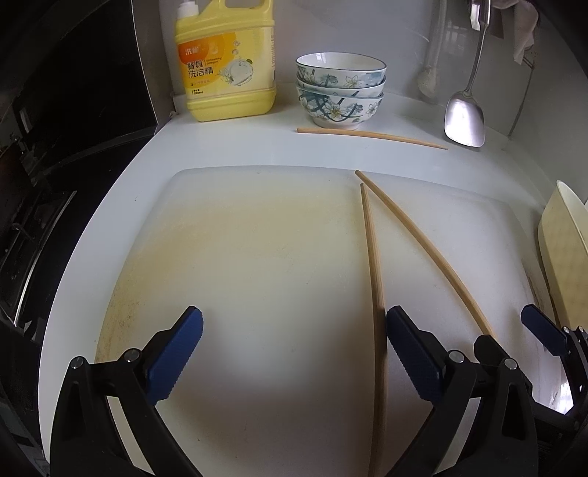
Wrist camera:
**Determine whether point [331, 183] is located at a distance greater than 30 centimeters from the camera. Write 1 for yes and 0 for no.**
0

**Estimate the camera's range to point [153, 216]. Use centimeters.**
Approx. 16.6 centimeters

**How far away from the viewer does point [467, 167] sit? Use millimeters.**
Approx. 249 millimeters

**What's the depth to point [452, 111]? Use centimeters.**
Approx. 24.8 centimeters

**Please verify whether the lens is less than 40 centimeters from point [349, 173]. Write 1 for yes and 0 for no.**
1

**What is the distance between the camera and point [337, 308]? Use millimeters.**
Approx. 122 millimeters

